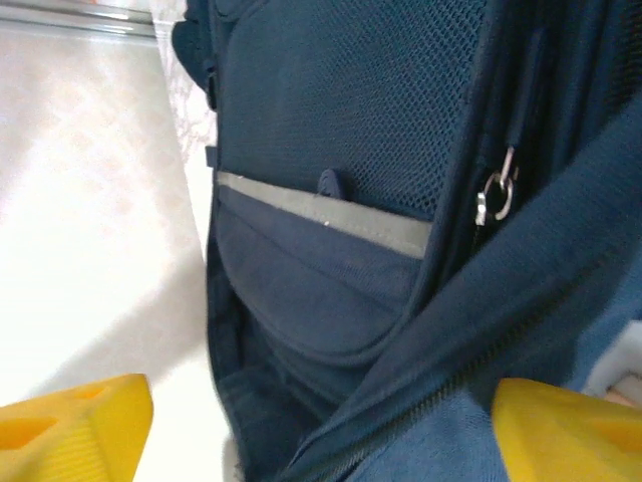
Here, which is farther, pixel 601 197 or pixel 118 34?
pixel 118 34

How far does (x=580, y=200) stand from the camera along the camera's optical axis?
6.7 cm

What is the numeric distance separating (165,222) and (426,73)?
0.573 metres

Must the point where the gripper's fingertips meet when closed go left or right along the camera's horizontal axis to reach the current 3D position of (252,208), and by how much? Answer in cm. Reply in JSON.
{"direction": "left", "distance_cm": 3.9}

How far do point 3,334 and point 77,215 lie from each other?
175mm

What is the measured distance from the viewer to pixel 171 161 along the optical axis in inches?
24.93

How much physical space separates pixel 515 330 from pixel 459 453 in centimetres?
4.4

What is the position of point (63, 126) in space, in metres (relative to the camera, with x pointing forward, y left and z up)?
(0.552, 0.363, 0.167)

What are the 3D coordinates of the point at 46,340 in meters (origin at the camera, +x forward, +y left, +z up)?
(0.516, 0.362, -0.128)

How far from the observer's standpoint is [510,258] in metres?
0.076

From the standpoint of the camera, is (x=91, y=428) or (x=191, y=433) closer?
(x=91, y=428)

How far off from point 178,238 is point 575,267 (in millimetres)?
621

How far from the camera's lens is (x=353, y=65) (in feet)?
0.475

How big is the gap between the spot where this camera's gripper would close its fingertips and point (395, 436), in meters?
0.021

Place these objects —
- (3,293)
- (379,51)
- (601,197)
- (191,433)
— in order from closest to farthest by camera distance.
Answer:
(601,197) < (379,51) < (3,293) < (191,433)

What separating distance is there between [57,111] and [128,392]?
0.610 metres

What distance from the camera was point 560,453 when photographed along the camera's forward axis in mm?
68

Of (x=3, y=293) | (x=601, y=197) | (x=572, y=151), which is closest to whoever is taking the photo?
(x=601, y=197)

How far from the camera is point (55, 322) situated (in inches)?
20.64

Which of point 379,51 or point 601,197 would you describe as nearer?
point 601,197

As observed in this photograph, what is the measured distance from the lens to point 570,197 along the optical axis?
69mm

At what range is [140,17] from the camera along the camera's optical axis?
601 mm

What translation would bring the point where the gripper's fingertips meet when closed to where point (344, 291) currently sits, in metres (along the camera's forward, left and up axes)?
(0.058, -0.009, 0.018)

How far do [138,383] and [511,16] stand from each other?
12.3cm

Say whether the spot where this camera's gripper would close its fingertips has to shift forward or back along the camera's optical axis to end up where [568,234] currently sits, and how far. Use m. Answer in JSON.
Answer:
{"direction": "back", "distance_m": 0.024}

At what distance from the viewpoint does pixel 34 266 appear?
1.698ft

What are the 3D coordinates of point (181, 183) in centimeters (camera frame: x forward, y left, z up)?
(63.8, 22.6, 9.9)
